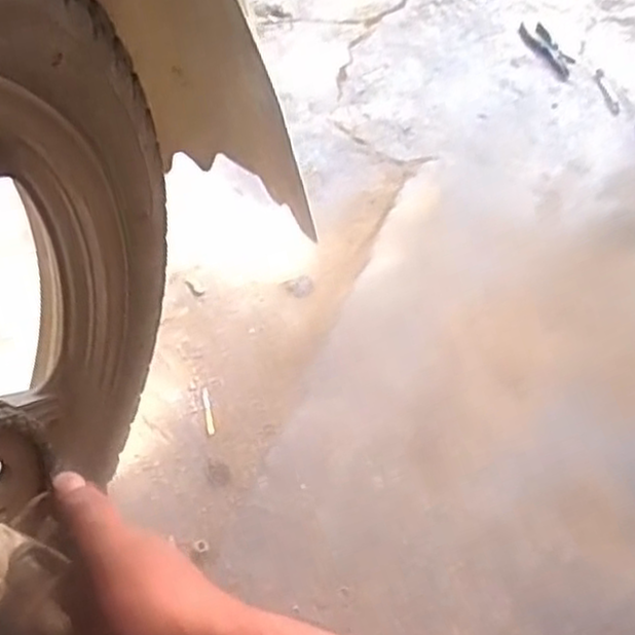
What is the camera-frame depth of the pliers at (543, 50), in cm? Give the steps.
Edge pixels: (521, 23), (569, 76)
Physical size parallel to the image plane ≈ 14.6 cm
Apparent size = √((569 − 521)² + (76 − 23)²) = 72 px
Focal length ≈ 750 px
Distance = focal length × physical size / apparent size = 750 × 14.6 / 72 = 152.1 cm
